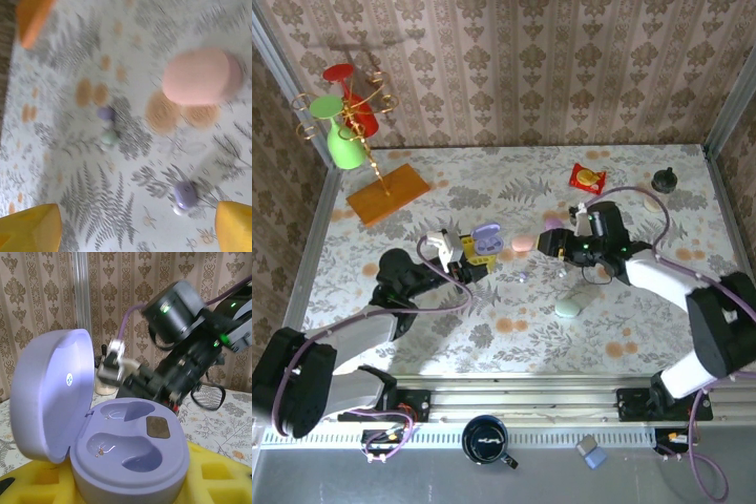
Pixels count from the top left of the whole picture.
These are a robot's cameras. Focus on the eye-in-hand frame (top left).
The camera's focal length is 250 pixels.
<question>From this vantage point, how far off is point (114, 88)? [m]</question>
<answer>Approximately 0.292 meters</answer>
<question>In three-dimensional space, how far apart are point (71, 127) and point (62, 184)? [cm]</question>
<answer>Approximately 8.4 centimeters</answer>
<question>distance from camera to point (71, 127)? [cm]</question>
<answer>Approximately 36.2 centimeters</answer>
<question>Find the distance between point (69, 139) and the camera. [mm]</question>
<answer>Approximately 364 millimeters</answer>
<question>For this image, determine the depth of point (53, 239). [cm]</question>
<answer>Approximately 8.9 centimeters</answer>
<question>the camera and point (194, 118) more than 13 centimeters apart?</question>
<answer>Yes</answer>
